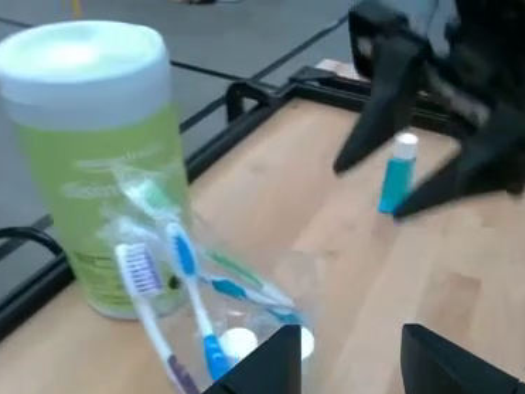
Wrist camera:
Input: Would an on-camera flash light the toothbrush at (143, 284) more strongly than the small teal bottle at (398, 172)?
Output: Yes.
Input: Would a line sliding down from the top of the photo reach the small teal bottle at (398, 172) before the toothbrush at (143, 284)?
Output: Yes.
Input: To stack the toothbrush at (143, 284) on top of the small teal bottle at (398, 172), which way across the picture must the toothbrush at (143, 284) be moved, left or right?
Output: Right.
Input: Scanning the photo from top to bottom, do you reach the toothbrush at (143, 284) after the small teal bottle at (398, 172)?
Output: Yes.
Input: If the image were mirrored left to right before planning, on which side, left or right, would the toothbrush at (143, 284) appear?
Output: Right.
Input: Would it be correct to say the toothbrush at (143, 284) sits farther from the lens than the small teal bottle at (398, 172)?
Output: No.
